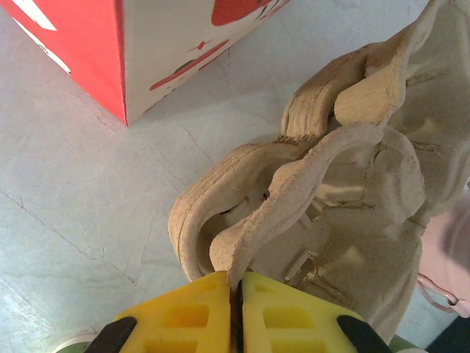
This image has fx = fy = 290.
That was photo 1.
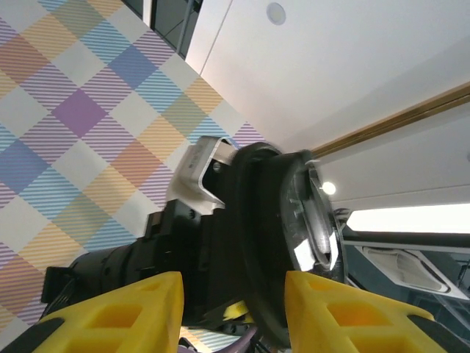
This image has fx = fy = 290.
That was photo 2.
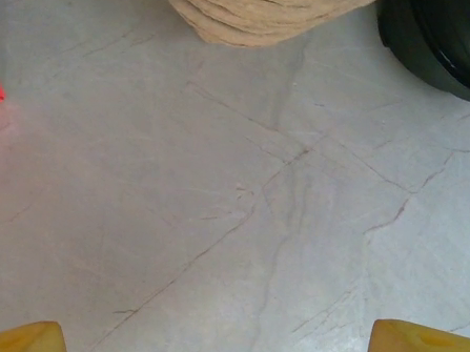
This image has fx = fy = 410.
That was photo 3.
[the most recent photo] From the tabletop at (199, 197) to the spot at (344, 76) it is 0.091 metres.
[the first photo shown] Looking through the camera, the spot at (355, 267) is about 0.149 metres away.
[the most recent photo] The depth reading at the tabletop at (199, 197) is 0.163 metres.
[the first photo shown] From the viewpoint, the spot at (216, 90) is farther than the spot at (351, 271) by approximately 0.088 metres.
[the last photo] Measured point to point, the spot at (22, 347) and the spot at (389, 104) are 0.183 metres apart.
